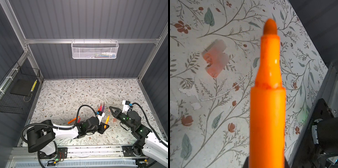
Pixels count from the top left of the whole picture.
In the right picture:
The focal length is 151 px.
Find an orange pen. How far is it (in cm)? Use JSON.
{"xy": [266, 111], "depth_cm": 5.7}
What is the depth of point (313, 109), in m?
0.36
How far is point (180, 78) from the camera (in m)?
0.18
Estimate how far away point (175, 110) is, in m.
0.17
